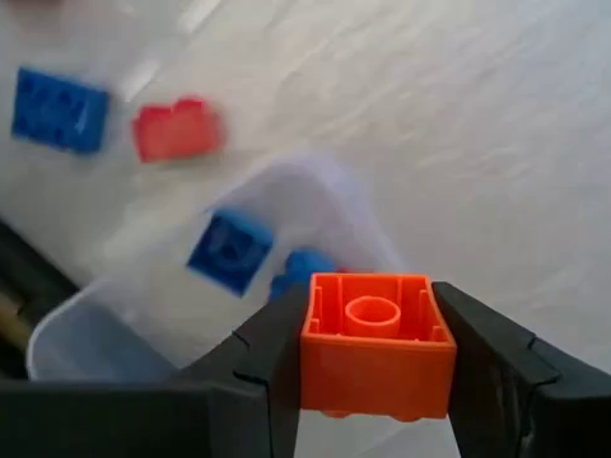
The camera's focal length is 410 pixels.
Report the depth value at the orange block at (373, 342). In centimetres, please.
about 7.9 cm
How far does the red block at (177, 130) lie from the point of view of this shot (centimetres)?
about 17.7 cm
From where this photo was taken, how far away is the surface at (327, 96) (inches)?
about 8.0 in
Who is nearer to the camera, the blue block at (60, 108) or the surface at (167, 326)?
the blue block at (60, 108)
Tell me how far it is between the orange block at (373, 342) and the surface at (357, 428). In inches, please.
about 8.0 in
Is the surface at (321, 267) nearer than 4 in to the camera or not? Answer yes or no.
no
